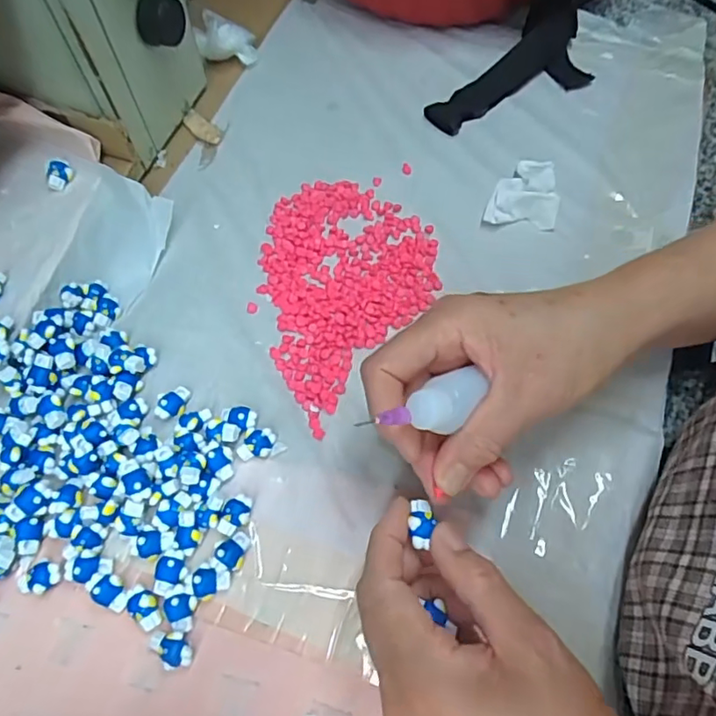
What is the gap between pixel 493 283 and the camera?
1.198 ft

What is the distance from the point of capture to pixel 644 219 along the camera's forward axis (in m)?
0.39

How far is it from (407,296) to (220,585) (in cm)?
20.0

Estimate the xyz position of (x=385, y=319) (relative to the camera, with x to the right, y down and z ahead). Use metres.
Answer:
(0.017, -0.024, 0.349)

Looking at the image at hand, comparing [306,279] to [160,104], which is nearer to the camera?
[306,279]

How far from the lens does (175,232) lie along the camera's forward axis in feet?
1.26

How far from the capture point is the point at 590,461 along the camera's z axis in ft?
1.01

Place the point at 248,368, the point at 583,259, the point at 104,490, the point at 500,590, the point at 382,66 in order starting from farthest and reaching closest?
the point at 382,66 > the point at 583,259 > the point at 248,368 > the point at 104,490 > the point at 500,590

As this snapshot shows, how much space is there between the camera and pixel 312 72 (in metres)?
0.46

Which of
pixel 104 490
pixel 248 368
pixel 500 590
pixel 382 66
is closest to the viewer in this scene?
pixel 500 590

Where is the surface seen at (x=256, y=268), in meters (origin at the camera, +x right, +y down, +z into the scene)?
(-0.068, -0.060, 0.372)

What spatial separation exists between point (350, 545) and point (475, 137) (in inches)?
12.26

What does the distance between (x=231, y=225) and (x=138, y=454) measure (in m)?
0.17

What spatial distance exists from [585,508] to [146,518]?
9.16 inches

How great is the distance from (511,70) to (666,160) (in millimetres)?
141

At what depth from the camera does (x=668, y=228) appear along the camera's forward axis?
38.3cm

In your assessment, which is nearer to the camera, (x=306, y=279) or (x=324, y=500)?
(x=324, y=500)

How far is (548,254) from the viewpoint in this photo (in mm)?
371

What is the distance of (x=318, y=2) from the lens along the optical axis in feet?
1.70

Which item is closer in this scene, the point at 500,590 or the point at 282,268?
the point at 500,590

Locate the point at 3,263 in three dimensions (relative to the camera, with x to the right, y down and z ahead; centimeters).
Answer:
(-22.4, -6.0, 35.2)

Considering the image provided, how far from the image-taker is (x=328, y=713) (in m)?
0.26

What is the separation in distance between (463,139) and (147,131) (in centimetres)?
23.2
